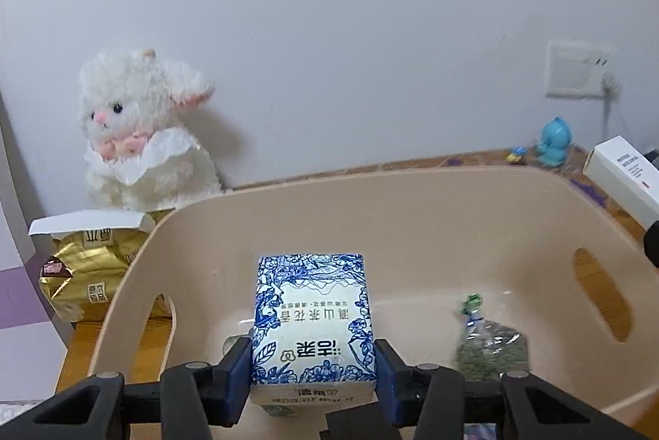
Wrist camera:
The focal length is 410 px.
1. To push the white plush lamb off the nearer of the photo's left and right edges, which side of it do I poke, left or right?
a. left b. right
b
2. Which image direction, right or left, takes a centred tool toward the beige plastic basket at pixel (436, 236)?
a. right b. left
a
